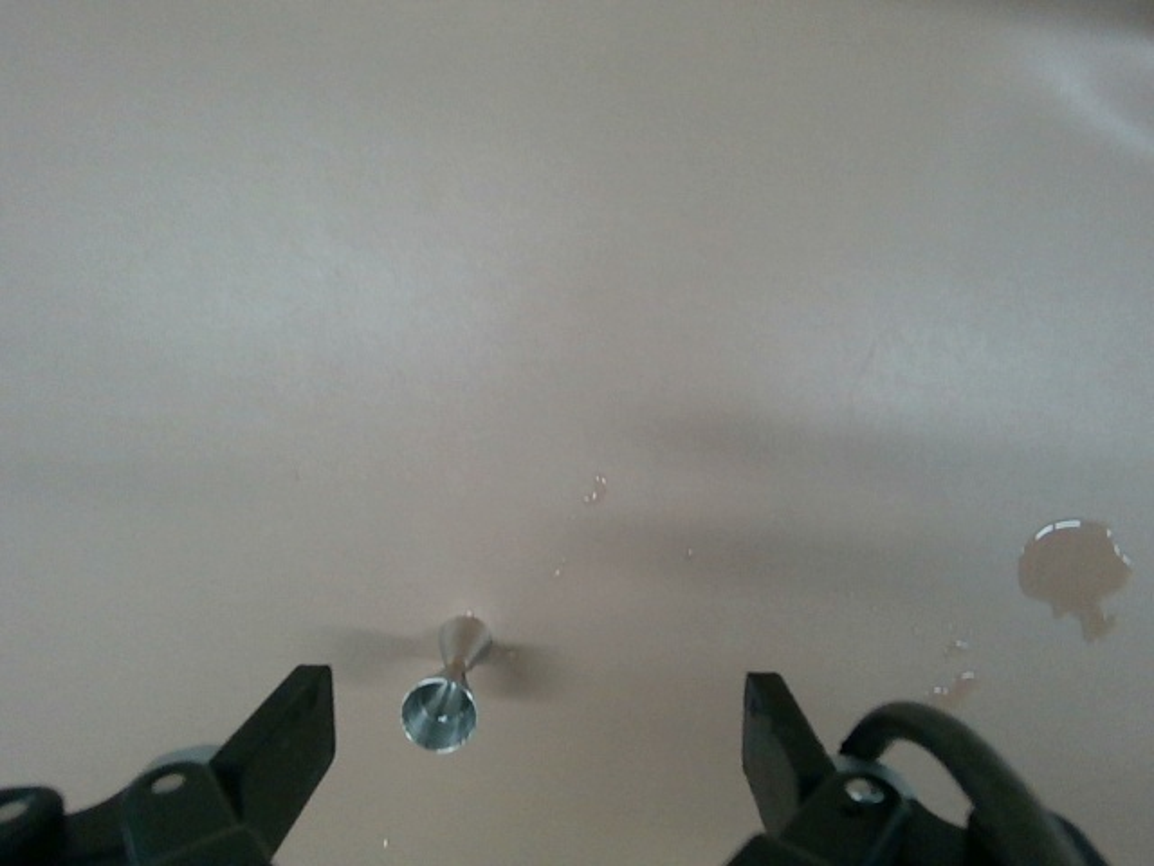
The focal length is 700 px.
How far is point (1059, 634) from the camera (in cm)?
56.3
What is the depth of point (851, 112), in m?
0.510
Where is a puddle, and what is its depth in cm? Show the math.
Position in the image: (1071, 567)
Endpoints: (1051, 610), (1110, 532)
Apparent size = sqrt((1110 - 1051)^2 + (610 - 532)^2) = 98 px
Physical size ≈ 7.7 cm
Distance = focal length * physical size / apparent size = 700 * 7.7 / 98 = 55.0 cm
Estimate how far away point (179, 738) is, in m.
0.546
